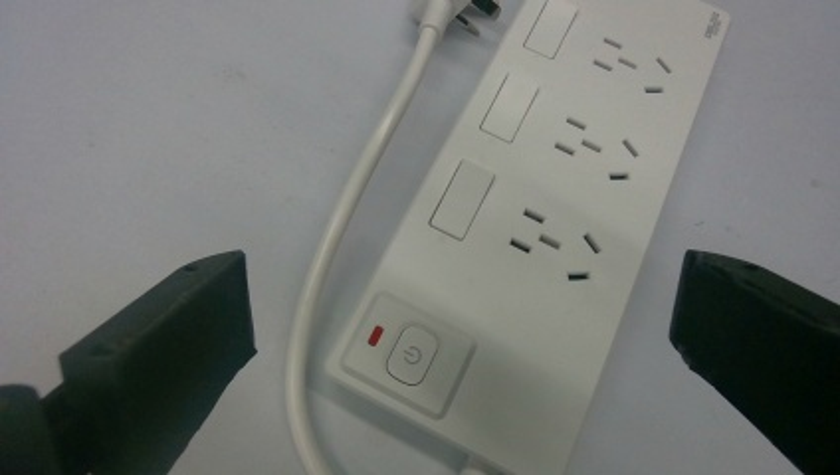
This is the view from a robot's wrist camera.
Query: To crop away whatever lies beyond the power button at column 413, row 359, on the side opposite the white power strip, which edge of the image would you trim, left or right?
Result: left
Query: With pixel rows counted downward from the top edge, which has the smaller row number, the power button at column 413, row 359 or the white power strip?
Result: the white power strip
Query: Which side edge of the image, right or left, would the white power strip reach first if pushed sideways along the shortest route out?
Result: right
